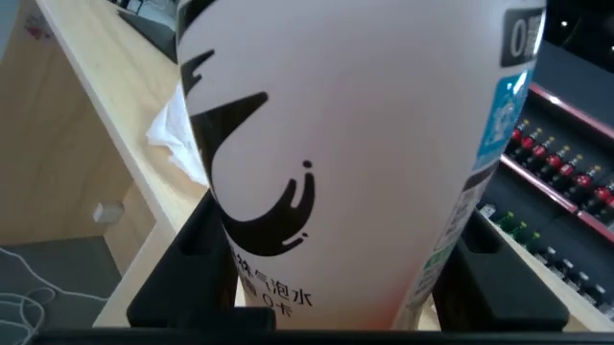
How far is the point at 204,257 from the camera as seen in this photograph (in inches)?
3.11

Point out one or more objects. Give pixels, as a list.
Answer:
- bottle [355,152]

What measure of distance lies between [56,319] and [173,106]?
3.388 feet

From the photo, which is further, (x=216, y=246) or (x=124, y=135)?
(x=124, y=135)

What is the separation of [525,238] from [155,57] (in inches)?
76.64

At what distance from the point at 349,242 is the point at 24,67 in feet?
3.681

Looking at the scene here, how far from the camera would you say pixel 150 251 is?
1.185 ft

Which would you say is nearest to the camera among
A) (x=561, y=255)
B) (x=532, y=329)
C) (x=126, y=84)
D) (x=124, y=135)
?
(x=532, y=329)

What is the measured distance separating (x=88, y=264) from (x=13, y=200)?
34.8 cm

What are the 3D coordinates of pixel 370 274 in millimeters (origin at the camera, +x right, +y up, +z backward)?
(13, -22, -65)

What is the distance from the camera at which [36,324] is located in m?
0.986

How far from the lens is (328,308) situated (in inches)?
2.82

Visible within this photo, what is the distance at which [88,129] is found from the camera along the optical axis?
101.3cm

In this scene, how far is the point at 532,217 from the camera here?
5.919 feet

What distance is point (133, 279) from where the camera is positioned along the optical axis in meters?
0.375

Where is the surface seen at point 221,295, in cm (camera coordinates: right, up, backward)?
(-2.1, -3.0, -7.5)

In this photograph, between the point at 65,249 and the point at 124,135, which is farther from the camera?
the point at 65,249

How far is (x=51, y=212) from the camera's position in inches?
44.18
